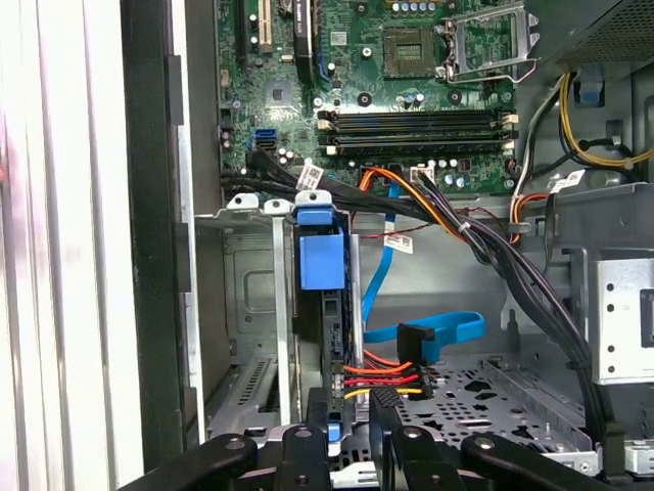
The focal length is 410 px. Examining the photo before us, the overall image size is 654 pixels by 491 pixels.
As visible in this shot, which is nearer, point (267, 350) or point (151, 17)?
point (151, 17)

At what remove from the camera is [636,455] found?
0.192m

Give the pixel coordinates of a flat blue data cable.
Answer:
(434, 329)

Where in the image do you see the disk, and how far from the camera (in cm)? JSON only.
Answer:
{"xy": [329, 339], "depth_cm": 20.4}

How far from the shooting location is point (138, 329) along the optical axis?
181mm

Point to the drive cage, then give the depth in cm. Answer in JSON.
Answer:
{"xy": [280, 307], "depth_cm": 20.1}

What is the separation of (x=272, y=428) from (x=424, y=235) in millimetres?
215

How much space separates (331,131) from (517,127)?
161 mm

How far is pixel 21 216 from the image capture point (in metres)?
0.355

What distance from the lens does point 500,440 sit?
108 millimetres

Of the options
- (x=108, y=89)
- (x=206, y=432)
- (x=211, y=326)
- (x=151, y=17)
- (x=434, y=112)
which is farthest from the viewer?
(x=108, y=89)

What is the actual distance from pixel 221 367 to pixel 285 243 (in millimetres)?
151

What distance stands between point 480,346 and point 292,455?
0.300 metres

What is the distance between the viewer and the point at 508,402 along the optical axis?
0.913 feet

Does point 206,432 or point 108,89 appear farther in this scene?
point 108,89

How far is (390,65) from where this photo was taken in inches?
13.18

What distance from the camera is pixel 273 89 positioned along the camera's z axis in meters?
0.333

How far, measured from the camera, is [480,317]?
0.196 metres

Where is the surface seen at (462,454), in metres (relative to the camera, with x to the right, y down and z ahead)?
(0.037, 0.055, 0.108)

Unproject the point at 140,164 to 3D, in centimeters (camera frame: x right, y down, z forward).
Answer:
(-8.2, -3.9, 17.9)

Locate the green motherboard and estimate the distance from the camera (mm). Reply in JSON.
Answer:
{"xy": [388, 72], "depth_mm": 334}
